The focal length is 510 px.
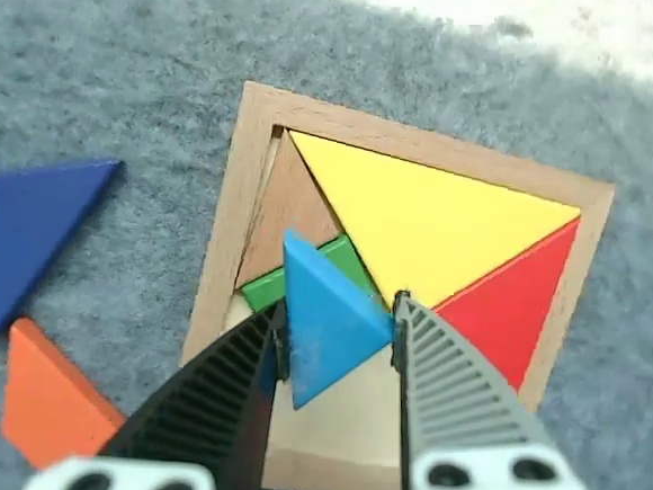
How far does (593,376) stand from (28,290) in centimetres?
18.9

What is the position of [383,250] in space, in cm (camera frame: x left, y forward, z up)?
(-1.7, 15.5, -0.2)

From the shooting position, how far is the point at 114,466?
0.242 feet

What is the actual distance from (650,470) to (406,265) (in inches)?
5.40

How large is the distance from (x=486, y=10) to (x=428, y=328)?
102 mm

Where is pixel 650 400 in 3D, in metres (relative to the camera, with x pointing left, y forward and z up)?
(-0.122, 0.192, -0.059)

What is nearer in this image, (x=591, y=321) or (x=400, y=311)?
(x=400, y=311)

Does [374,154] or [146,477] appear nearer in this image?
[146,477]

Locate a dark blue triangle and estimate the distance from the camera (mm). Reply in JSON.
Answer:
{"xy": [29, 224], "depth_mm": 139}

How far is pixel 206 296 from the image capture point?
0.152m

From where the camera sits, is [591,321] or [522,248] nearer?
[522,248]

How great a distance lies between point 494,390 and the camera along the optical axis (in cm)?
9.3

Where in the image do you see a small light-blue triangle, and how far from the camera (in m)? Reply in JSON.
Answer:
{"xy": [328, 321], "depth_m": 0.126}

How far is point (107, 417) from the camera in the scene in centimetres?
15.2

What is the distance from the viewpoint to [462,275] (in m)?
0.160

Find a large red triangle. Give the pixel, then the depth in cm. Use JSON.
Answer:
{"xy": [513, 302], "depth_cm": 16.5}

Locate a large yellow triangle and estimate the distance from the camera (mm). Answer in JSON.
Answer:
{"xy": [429, 212], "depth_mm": 155}

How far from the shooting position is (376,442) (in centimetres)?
17.5

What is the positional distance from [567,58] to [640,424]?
0.138 meters

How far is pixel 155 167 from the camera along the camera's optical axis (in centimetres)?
15.0

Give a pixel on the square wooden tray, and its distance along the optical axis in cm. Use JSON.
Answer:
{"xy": [251, 110], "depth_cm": 14.3}

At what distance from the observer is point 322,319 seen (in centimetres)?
12.7
